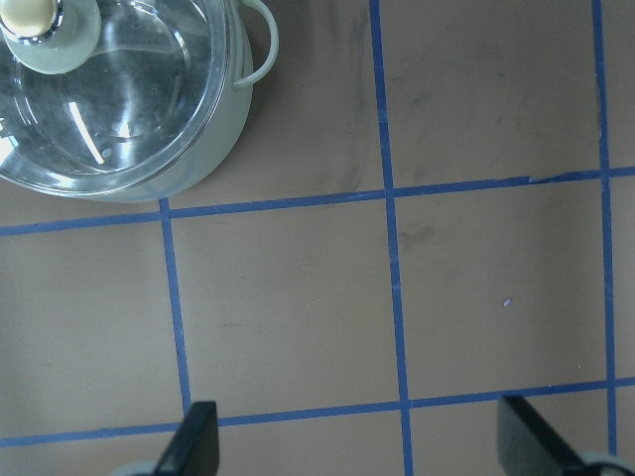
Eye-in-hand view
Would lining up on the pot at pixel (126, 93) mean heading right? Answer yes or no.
no
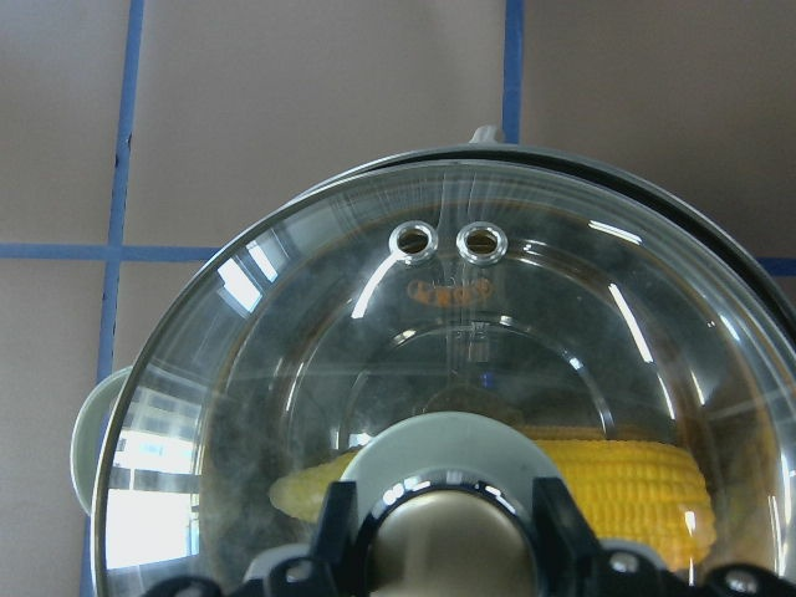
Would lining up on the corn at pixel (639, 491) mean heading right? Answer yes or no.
yes
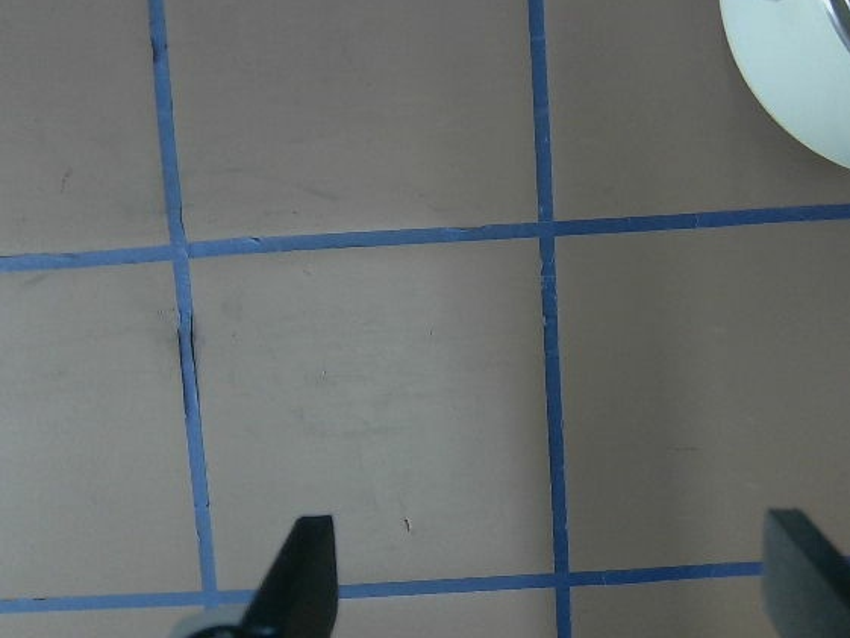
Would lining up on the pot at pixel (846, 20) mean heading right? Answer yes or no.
yes
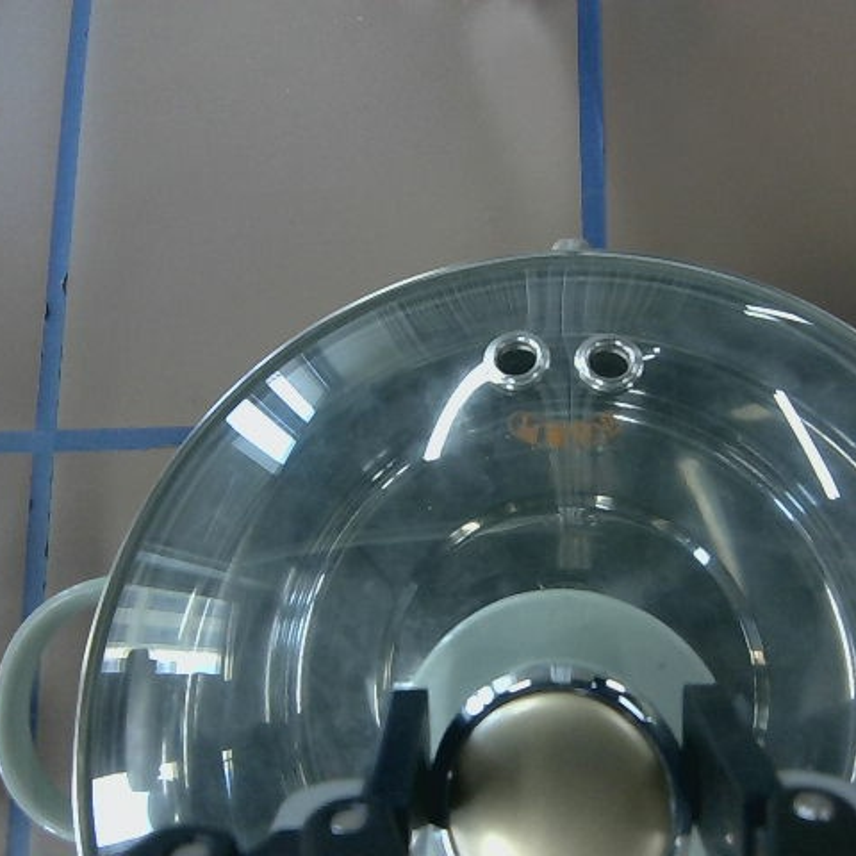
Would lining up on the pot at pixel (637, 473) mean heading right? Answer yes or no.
yes
